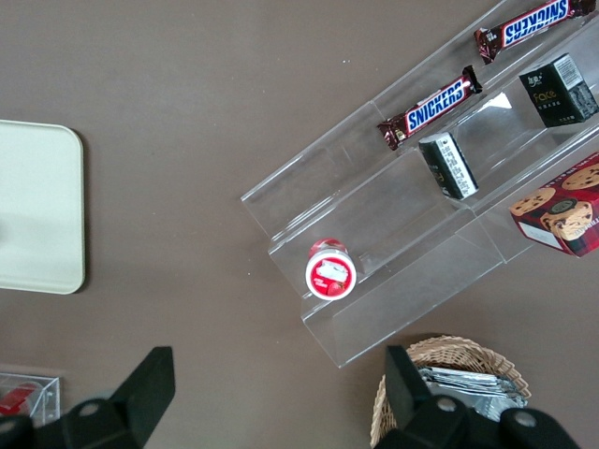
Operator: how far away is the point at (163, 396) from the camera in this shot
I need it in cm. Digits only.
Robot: 13.0
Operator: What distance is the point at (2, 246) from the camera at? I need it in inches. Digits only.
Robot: 22.7
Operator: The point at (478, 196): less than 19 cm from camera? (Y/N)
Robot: N.
